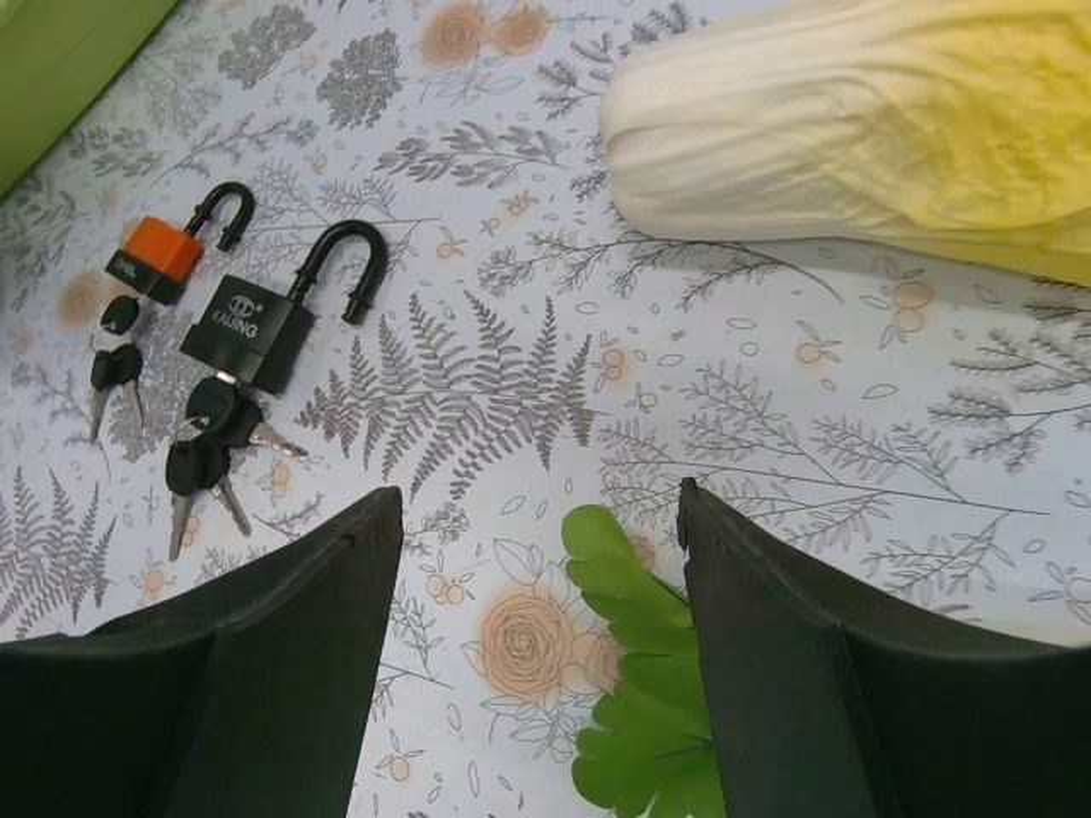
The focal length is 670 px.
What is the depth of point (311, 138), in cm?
38.1
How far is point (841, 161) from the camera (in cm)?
21.0
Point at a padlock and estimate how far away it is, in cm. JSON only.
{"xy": [157, 259], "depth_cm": 37.5}
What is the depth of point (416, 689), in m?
0.286
